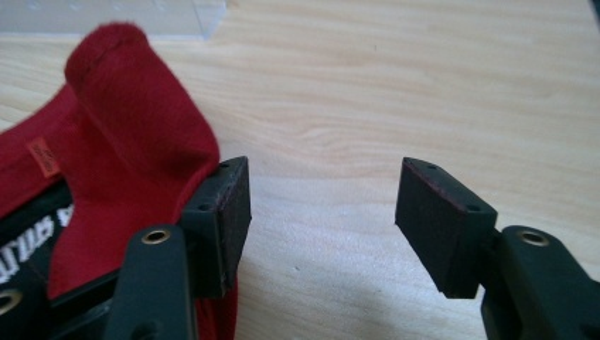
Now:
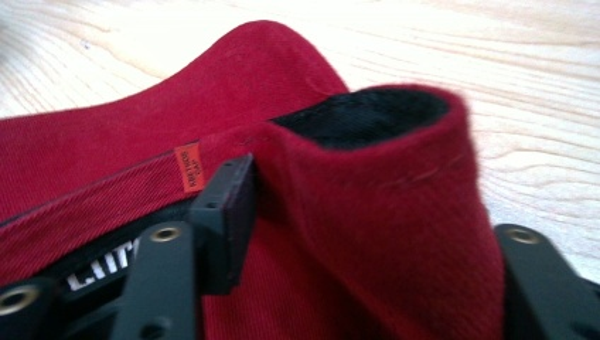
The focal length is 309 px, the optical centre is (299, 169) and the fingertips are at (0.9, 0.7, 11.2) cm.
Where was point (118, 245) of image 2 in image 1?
[3, 244]
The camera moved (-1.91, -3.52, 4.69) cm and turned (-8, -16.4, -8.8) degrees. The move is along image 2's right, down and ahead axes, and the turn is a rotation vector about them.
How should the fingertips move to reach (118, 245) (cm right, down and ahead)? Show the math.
In image 1: (3, 244)
Lens distortion: small
Without the rotation = (3, 244) rotated by (8, 16.4, 8.8) degrees = (138, 159)
Shift in y = 159 − 245 = -86 px
Pixels from centre = 159 − 169 = -10 px
Depth = (focal length × move down − pixels from centre × move ahead) ÷ shift = (309 × (-3.52) − (-10) × 4.69) ÷ (-86) = (-1087.68 − (-46.9)) ÷ (-86) = -1040.78 ÷ (-86) = 12.1 cm
Right of the camera = (x − centre x) × depth ÷ focal length = (118 − 299) × 12.1 ÷ 309 = -7.1 cm
Down from the camera = (y − centre y) × depth ÷ focal length = (245 − 169) × 12.1 ÷ 309 = 3.0 cm
From the fingertips = (right, down, depth) − fingertips = (-7.1, 3.0, 12.1) − (0.9, 0.7, 11.2) = (-8.0, 2.3, 0.9) cm
Would the fingertips close on that exact spot? no
